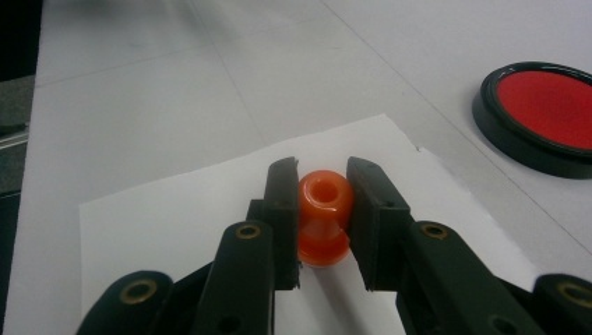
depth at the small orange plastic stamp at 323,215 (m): 0.09
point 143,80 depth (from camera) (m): 0.18
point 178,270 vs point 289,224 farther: point 178,270
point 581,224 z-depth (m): 0.12
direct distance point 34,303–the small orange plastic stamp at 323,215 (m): 0.11
